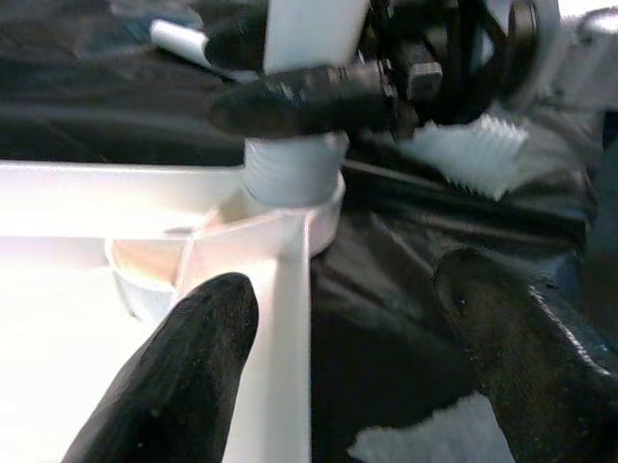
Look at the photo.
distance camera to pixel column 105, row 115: 0.290 meters
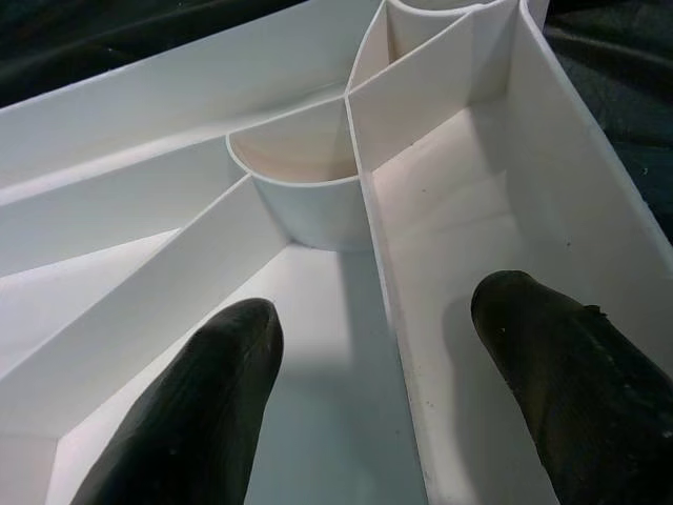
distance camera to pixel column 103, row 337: 0.155 meters
